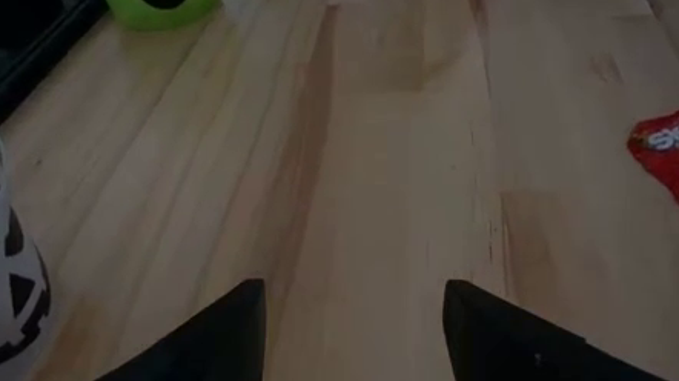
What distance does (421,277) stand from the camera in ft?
0.838

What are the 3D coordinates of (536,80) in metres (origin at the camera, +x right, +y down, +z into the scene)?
(0.142, -0.079, 0.370)

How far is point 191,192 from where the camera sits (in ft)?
1.038

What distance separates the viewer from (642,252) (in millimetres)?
255

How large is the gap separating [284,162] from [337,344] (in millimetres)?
139

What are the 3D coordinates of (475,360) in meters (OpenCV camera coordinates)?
(0.025, 0.031, 0.090)

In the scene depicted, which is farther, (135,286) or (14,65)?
(14,65)

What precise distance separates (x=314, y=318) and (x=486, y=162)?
149 millimetres

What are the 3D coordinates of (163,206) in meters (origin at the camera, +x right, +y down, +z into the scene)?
(-0.111, 0.010, 0.309)

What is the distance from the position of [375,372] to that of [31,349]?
0.553ft

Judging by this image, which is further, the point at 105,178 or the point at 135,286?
the point at 105,178

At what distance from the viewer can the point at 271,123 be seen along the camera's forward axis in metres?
0.361

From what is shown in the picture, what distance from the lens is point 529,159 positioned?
0.312 meters

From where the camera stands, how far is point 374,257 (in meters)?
0.267

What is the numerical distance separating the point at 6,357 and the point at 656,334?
0.974ft

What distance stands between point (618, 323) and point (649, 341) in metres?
0.014

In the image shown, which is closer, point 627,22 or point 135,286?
point 135,286

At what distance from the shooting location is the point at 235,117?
1.218 feet

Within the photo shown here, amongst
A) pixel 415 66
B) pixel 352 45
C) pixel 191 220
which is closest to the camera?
pixel 191 220

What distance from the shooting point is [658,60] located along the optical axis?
37.5 cm

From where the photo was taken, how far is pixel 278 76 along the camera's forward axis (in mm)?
407

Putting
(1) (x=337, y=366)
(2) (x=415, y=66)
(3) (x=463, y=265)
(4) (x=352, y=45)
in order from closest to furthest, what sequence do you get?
(1) (x=337, y=366), (3) (x=463, y=265), (2) (x=415, y=66), (4) (x=352, y=45)

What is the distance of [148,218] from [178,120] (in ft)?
0.332
